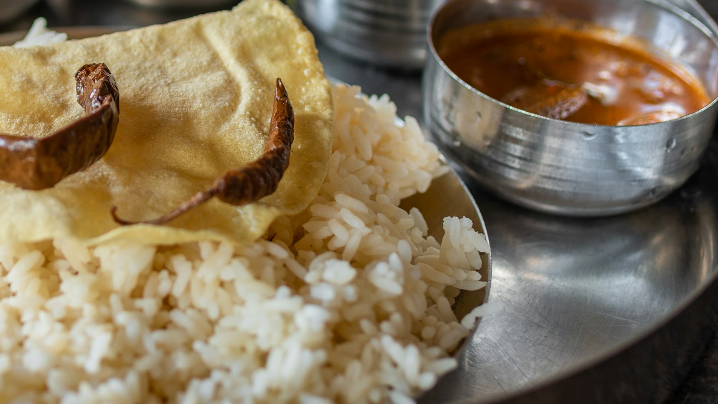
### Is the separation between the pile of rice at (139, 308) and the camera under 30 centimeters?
no

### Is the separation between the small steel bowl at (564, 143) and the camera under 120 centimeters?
yes

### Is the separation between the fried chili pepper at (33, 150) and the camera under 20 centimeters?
no

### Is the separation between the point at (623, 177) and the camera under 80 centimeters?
yes

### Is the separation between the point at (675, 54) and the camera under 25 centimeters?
no

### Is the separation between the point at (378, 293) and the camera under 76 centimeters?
yes

